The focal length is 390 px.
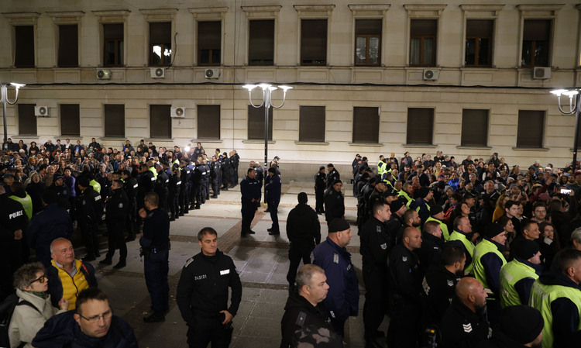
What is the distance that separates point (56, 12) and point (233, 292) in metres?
25.8

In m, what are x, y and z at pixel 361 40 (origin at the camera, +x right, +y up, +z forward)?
(3.92, 7.37, 21.62)

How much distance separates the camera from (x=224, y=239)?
421 inches

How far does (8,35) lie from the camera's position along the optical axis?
24.1m

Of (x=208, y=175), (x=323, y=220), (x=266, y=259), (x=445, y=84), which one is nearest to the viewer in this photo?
(x=266, y=259)

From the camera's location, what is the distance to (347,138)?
21.9 metres

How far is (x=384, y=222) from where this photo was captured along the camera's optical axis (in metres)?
6.02

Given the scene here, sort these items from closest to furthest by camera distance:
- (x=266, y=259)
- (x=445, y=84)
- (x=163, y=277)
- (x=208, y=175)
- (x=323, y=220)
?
(x=163, y=277)
(x=266, y=259)
(x=323, y=220)
(x=208, y=175)
(x=445, y=84)

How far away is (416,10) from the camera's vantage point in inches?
817

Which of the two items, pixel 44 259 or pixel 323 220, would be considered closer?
pixel 44 259

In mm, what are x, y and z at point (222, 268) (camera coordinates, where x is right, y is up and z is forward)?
(-751, -1047, 4328)

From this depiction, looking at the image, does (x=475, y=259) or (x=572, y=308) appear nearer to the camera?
(x=572, y=308)

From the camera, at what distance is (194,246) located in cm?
993

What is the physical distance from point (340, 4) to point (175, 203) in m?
14.6

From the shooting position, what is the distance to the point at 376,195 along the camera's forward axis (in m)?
9.44

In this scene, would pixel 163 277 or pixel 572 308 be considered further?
pixel 163 277

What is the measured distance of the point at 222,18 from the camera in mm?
22062

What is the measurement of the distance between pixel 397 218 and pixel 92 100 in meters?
22.3

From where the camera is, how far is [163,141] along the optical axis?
912 inches

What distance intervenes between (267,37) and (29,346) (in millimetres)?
20910

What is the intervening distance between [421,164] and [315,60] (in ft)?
29.9

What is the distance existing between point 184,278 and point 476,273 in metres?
3.64

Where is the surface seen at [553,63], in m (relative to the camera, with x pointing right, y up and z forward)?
(13.74, 5.75, 20.42)
